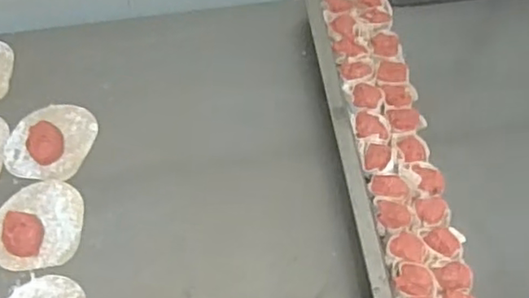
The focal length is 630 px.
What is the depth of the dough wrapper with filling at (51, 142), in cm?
59.8
